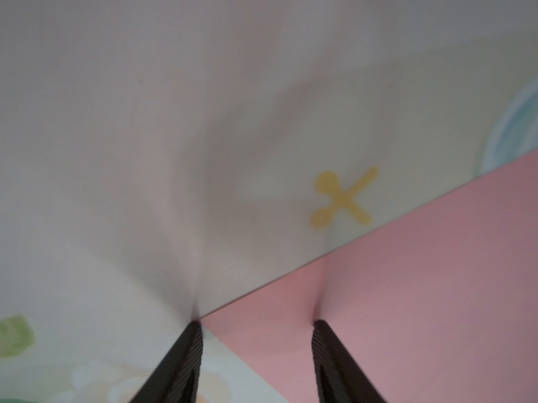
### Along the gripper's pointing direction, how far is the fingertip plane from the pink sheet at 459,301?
0.6 cm

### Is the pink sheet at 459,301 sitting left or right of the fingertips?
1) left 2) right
2

